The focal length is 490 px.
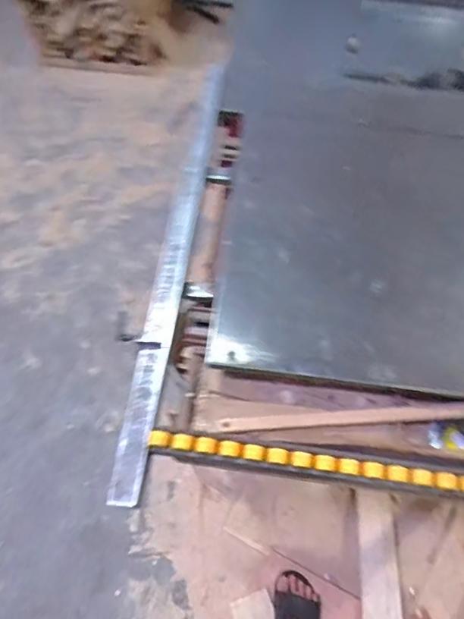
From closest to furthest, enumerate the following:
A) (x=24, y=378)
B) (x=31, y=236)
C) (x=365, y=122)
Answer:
(x=365, y=122), (x=24, y=378), (x=31, y=236)

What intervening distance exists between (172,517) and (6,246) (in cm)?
103.6

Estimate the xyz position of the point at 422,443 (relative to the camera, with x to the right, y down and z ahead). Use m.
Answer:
(0.288, 0.202, 0.745)

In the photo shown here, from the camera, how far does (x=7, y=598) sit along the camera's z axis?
1.186m

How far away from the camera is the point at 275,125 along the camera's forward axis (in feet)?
3.729

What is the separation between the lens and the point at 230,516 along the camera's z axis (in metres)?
1.291

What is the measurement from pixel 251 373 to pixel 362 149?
1.885ft

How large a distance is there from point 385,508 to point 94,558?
2.426 ft

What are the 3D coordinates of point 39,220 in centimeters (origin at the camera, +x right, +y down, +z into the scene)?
(-67.0, -31.1, 171.7)

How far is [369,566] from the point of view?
3.971 feet

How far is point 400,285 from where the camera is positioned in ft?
2.726

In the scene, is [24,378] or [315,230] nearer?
[315,230]

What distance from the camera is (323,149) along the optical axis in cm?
108.7

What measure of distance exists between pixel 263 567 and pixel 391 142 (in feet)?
3.408

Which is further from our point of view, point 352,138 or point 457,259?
point 352,138

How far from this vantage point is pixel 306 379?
80.4 centimetres

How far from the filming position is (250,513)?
1294 millimetres

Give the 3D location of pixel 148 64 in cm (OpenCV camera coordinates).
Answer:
(-36.8, -107.8, 216.6)

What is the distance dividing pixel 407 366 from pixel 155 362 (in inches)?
15.57

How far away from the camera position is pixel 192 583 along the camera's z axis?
122.0cm

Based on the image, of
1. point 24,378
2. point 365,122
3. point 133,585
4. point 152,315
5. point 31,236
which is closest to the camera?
point 152,315

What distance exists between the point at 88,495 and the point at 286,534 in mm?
526

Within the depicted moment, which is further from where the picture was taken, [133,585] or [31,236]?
[31,236]
